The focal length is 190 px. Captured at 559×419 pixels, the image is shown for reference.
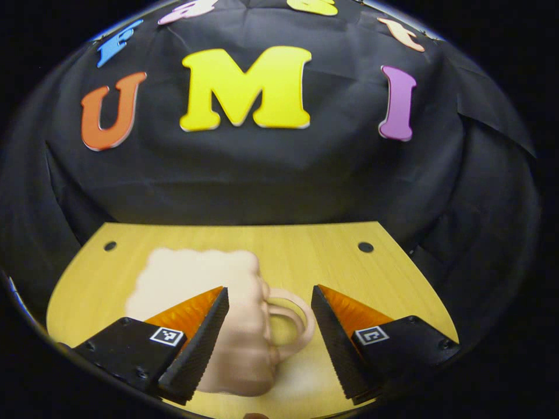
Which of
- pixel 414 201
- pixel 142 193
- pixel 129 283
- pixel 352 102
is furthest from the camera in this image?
pixel 414 201

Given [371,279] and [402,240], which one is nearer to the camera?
[371,279]

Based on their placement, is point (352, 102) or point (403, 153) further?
point (403, 153)

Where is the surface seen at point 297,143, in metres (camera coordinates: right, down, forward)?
(0.047, -0.194, 0.447)

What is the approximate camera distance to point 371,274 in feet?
1.354

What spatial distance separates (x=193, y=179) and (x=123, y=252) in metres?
0.348

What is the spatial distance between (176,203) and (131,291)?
0.325 m

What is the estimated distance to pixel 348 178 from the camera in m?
0.519

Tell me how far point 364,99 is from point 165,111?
0.531 meters

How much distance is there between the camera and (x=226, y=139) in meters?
0.424

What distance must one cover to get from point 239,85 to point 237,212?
1.352ft

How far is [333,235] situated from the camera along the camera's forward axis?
56.1cm

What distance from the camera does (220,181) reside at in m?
0.486

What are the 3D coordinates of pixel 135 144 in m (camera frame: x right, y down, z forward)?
(-0.416, -0.219, 0.381)

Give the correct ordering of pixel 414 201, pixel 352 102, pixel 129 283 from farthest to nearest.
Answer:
pixel 414 201 → pixel 352 102 → pixel 129 283

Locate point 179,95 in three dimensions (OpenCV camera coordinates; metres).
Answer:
(-0.257, -0.340, 0.340)

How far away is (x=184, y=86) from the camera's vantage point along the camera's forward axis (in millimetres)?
329

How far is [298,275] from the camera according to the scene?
16.36 inches

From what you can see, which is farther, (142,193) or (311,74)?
(142,193)

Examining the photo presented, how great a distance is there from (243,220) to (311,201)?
0.222 meters

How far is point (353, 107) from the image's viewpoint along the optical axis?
39.0 centimetres

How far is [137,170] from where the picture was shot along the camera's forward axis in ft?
1.390

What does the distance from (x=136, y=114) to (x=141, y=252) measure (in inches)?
18.18
